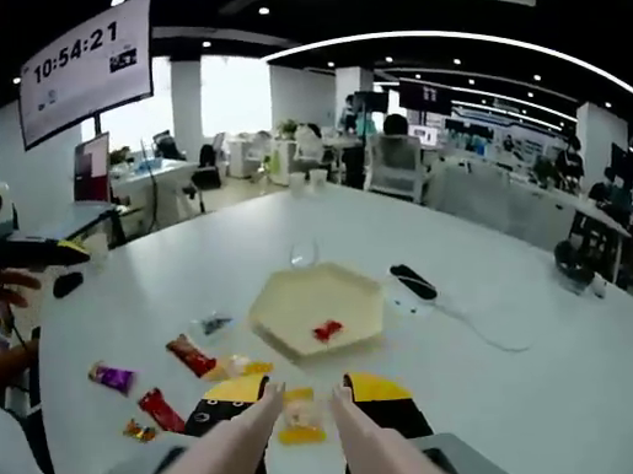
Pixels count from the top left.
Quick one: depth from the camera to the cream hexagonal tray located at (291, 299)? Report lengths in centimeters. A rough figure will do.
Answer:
44 cm, roughly.
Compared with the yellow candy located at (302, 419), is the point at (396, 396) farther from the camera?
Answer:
No
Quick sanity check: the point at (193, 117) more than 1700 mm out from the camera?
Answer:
Yes
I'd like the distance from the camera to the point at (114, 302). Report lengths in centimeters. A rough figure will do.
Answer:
Looks like 40 cm.
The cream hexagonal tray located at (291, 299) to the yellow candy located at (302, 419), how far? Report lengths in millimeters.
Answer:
They're about 228 mm apart.
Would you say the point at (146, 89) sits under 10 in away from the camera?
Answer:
No
